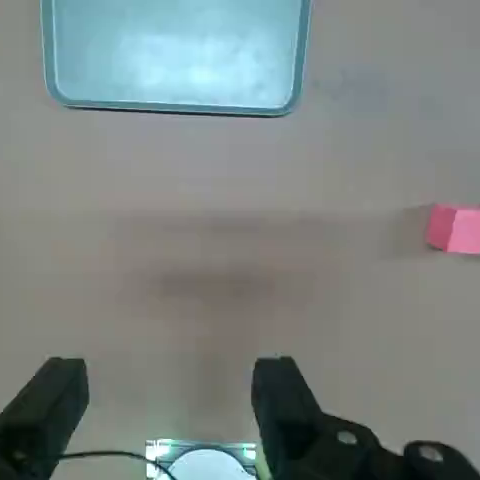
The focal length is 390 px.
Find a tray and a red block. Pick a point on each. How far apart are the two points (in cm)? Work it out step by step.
Tray: pixel (174, 56), depth ≈ 52.2 cm
Red block: pixel (458, 229), depth ≈ 51.6 cm
Difference in the image plane ≈ 44.9 cm
Depth difference = 52.2 − 51.6 = 0.6 cm
Distance = √(difference in the image plane² + depth difference²) = √(44.9² + 0.6²) = 44.9 cm
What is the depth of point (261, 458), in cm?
69.8
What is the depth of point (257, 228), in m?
0.583
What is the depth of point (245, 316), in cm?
62.3
